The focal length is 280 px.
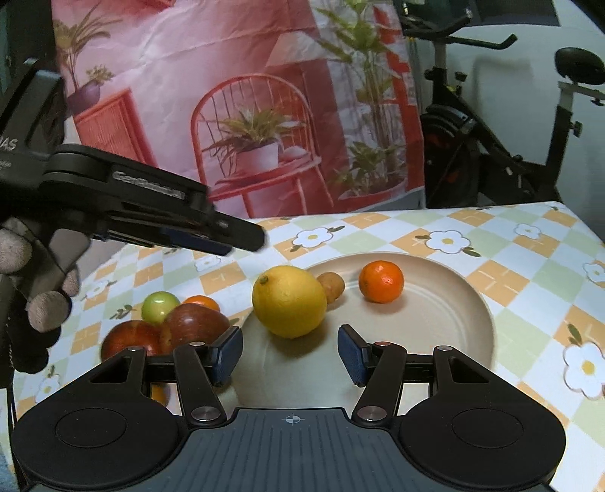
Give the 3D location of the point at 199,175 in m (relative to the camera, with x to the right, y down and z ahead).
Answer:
(-0.285, -0.284, 0.833)

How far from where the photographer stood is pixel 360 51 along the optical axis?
801 millimetres

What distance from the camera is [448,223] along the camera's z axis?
33.0cm

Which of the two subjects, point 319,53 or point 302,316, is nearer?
point 302,316

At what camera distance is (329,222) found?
1.368 ft

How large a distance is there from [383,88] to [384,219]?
2.737 ft

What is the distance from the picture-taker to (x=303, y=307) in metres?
0.206

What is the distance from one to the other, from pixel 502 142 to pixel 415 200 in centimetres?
55.1

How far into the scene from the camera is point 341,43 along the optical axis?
77.1cm

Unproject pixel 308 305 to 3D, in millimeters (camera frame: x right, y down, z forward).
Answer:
(14, 30, 208)

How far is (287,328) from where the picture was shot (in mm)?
210

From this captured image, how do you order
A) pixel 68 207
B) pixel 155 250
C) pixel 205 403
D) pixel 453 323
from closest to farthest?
pixel 205 403 < pixel 68 207 < pixel 453 323 < pixel 155 250

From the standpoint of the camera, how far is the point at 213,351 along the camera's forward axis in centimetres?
10.0

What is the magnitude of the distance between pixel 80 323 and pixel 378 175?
3.555ft

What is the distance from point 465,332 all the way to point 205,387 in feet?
0.619

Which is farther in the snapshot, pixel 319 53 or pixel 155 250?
pixel 319 53

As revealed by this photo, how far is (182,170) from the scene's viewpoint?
80.5cm

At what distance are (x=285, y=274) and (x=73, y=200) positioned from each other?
15.0 centimetres

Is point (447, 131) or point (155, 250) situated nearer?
point (155, 250)

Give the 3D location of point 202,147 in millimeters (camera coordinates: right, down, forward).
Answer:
(-271, -364, 795)

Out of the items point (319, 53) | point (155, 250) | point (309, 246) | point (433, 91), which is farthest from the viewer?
point (433, 91)

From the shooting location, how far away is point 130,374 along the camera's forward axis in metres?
0.068
